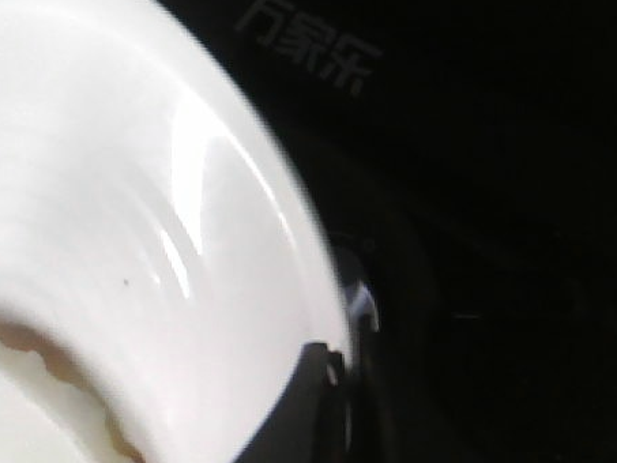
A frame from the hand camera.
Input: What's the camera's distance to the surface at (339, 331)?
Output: The surface at (339, 331) sits about 119 mm away.
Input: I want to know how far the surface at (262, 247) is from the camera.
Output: The camera is 127 mm from the surface at (262, 247).
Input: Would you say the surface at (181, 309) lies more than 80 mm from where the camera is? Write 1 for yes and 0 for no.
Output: 1
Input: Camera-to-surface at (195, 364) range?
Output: Roughly 131 mm.
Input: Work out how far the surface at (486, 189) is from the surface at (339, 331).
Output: Best guess: 75 mm.
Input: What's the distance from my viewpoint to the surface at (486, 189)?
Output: 175 mm, roughly.
